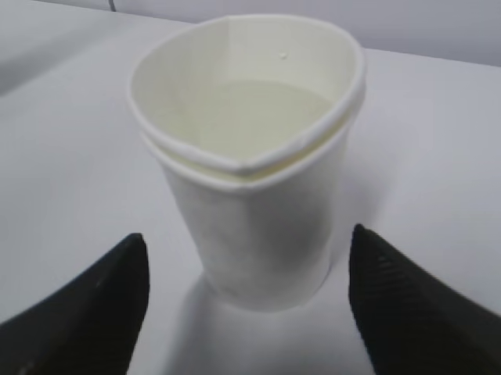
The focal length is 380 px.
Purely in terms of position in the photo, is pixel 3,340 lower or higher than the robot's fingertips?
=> lower
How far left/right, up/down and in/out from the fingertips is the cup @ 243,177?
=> 0.1 inches to the left, 1.5 inches up, 0.9 inches back
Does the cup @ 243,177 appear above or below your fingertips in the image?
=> above
